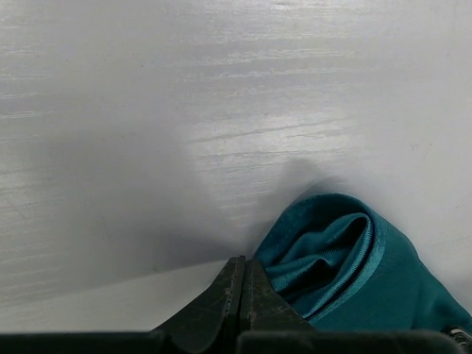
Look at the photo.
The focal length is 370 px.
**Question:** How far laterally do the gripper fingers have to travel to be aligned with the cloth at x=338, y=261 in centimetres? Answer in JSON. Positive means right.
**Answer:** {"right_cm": 3.6}

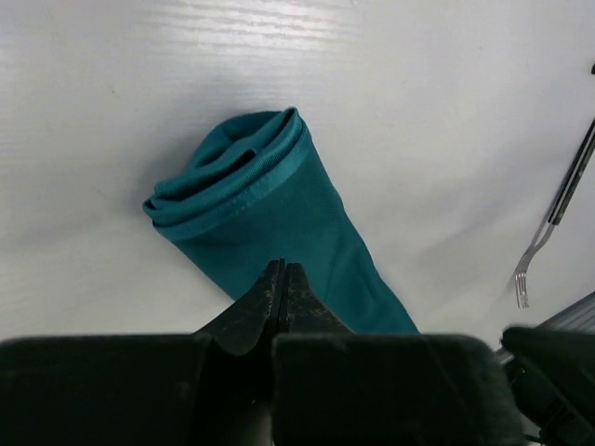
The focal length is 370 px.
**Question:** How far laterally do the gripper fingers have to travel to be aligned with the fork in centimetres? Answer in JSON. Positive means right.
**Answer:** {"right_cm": 28.1}

